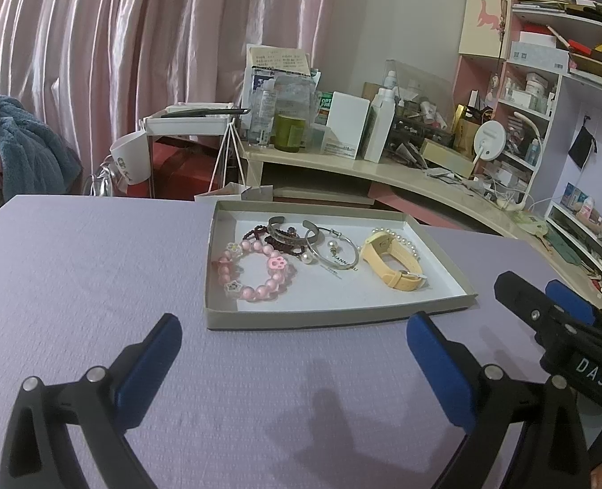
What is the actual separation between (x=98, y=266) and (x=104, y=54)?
0.906 meters

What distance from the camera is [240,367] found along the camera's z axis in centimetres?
19.0

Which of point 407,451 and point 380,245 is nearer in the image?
point 407,451

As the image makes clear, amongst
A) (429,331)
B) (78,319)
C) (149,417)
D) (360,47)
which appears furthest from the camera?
(360,47)

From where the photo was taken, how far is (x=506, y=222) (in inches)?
25.76

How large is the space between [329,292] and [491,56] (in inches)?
47.37

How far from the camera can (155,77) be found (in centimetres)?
74.3

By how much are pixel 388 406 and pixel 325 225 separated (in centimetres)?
26.3

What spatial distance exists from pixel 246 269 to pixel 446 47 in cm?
131.6

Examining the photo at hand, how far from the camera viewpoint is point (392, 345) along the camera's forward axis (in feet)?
0.760

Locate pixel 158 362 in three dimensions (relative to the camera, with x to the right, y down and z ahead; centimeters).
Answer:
(-4.6, 3.9, 7.5)

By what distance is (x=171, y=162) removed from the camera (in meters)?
0.637

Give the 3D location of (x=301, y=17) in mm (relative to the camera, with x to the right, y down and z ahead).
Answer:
(7, -815, 734)

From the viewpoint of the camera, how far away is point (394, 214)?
1.360 ft

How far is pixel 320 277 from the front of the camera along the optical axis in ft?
0.964

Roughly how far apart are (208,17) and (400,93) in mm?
748

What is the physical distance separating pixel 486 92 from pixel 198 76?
51.64 inches

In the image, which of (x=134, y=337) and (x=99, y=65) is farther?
(x=99, y=65)

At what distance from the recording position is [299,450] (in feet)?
0.470

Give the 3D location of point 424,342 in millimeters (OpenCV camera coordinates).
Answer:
(45, 36, 88)

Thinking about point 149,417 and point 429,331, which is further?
point 149,417

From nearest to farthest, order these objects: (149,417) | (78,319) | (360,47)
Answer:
(149,417) < (78,319) < (360,47)

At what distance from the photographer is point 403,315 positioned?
0.829ft
